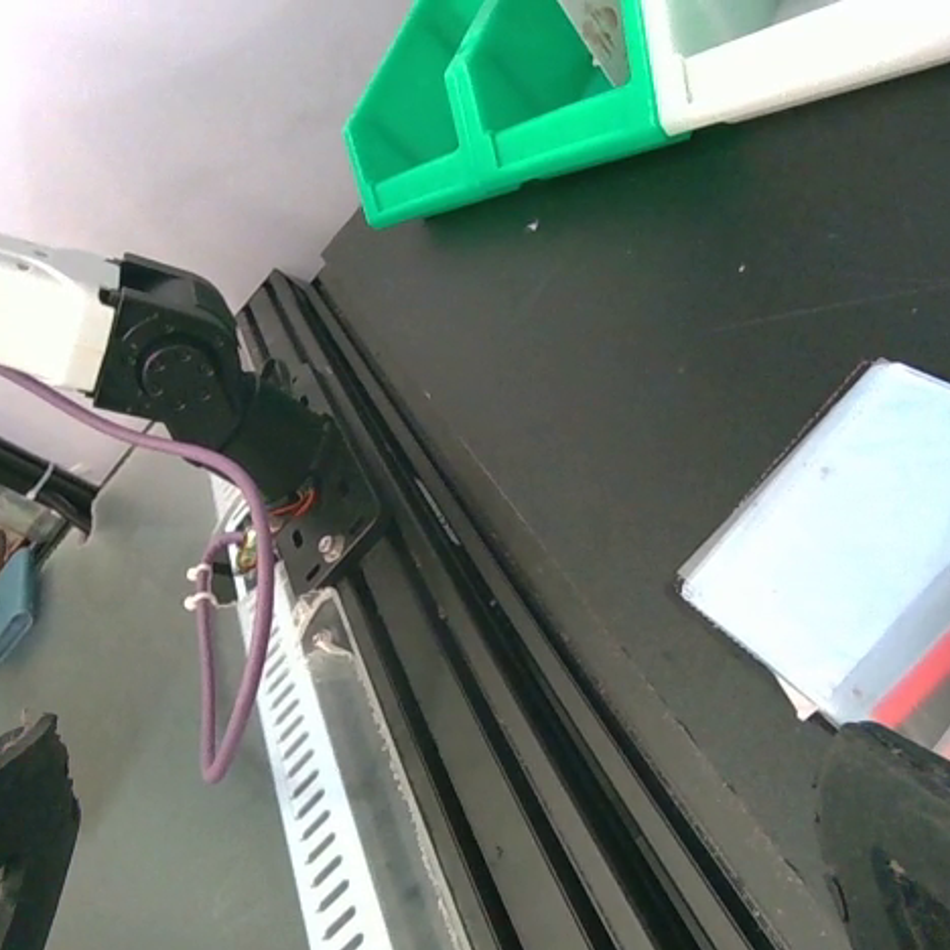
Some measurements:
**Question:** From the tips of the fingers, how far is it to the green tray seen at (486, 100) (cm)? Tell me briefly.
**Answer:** roughly 41.9 cm

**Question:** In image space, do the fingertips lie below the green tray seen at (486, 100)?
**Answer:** yes

